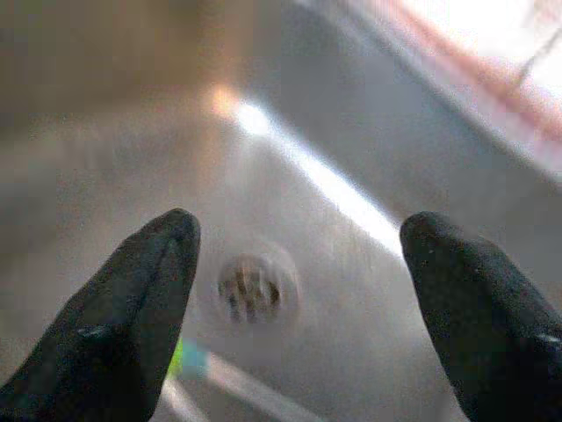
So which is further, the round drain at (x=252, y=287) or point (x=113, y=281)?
the round drain at (x=252, y=287)
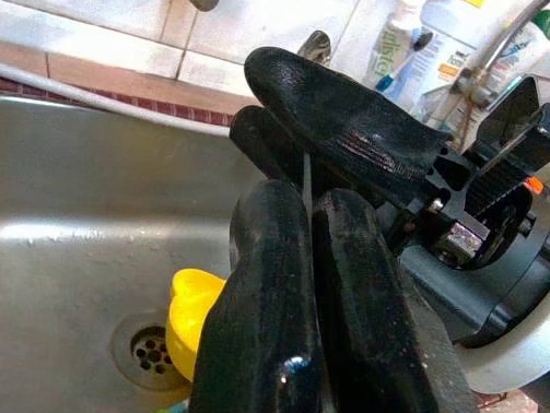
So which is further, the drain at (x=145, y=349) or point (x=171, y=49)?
point (x=171, y=49)
